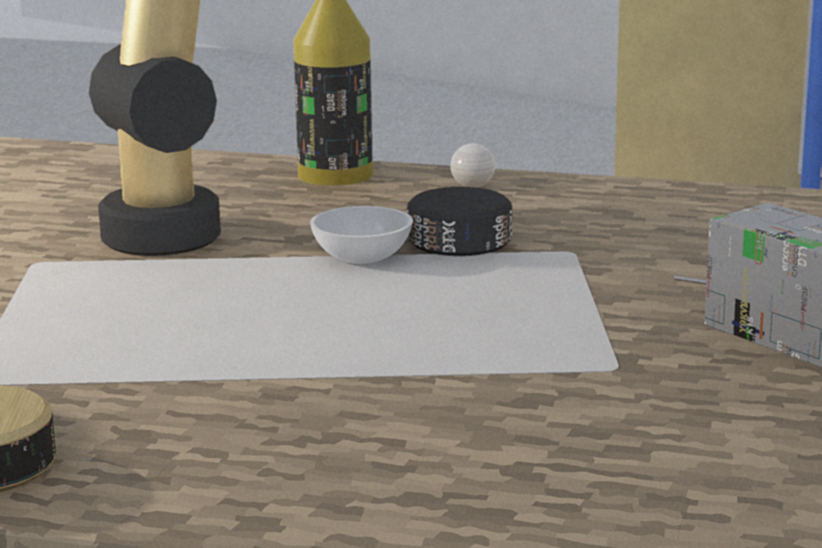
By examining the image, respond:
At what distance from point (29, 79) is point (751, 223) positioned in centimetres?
474.9

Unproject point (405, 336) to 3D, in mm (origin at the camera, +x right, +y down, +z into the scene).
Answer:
(-4, 43, 1166)

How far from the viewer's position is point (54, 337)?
1.171 m

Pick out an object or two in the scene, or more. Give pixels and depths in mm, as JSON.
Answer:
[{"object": "ball", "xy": [473, 165], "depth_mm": 1485}]

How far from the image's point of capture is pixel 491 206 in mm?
1333

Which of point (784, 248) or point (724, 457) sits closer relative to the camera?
point (724, 457)

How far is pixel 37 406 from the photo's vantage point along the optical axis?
0.974m

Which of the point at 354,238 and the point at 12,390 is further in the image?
the point at 354,238

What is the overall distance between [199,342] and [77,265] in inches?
7.93

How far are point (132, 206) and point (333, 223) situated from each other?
162mm

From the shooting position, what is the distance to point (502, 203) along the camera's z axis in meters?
1.342

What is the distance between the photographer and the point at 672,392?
1070 millimetres

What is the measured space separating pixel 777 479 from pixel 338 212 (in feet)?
1.664

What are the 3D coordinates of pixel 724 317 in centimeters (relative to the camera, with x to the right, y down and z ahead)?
(21.8, 3.0, 116.4)

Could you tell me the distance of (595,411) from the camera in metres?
1.043

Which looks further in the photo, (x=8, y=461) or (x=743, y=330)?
(x=743, y=330)

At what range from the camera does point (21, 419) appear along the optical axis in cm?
95.6

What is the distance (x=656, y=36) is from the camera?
267.3cm
